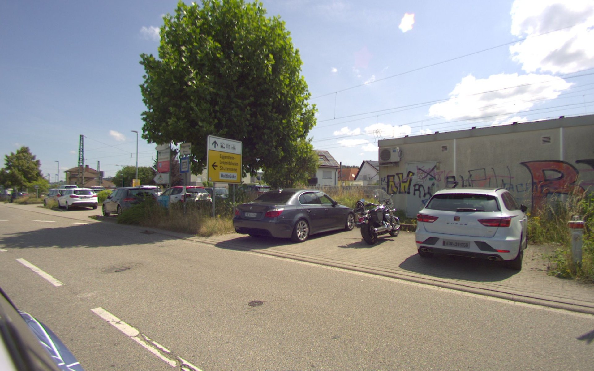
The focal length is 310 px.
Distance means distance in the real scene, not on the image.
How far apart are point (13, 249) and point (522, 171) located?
14.9 metres

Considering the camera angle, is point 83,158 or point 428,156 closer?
point 428,156

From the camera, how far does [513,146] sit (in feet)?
33.7

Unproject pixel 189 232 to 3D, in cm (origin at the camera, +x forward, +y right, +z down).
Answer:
(984, -328, 149)

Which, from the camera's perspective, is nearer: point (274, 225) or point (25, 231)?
point (274, 225)

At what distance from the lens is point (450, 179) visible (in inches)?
453

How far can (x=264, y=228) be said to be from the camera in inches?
296

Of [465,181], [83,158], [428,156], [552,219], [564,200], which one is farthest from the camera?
[83,158]

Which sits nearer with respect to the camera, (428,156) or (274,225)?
(274,225)

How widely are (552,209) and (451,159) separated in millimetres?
3539

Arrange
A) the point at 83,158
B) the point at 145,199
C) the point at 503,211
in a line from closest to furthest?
the point at 503,211, the point at 145,199, the point at 83,158

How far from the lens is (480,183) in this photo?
10.9 meters

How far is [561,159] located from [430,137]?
13.1 ft

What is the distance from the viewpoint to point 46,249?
7.70 metres

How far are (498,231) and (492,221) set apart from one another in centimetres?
21

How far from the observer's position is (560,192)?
9480 millimetres

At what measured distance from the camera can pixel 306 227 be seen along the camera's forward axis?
8.33 metres

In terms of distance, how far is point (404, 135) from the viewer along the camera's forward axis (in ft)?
41.9

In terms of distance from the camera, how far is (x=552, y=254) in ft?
21.7

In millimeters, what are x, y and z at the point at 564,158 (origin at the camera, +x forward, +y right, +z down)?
(9397, 8279, -775)

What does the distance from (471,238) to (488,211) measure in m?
0.56

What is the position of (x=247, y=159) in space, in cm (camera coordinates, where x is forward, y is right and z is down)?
(1350, -197, -109)

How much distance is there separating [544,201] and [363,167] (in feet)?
202
